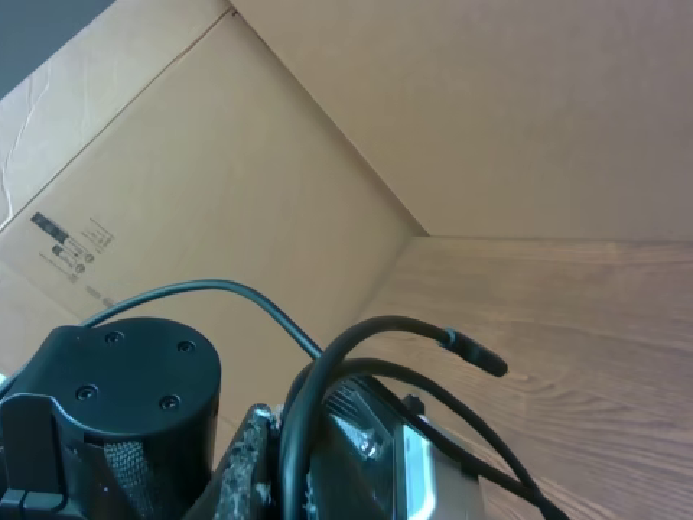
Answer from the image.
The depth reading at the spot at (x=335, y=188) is 43 inches.
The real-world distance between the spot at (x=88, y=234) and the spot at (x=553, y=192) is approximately 31 inches.
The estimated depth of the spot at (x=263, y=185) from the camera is 39 inches.
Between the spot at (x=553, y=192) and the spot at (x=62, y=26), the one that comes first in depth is the spot at (x=553, y=192).
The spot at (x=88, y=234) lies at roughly 32 inches from the camera.
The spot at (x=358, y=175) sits 44 inches from the camera.
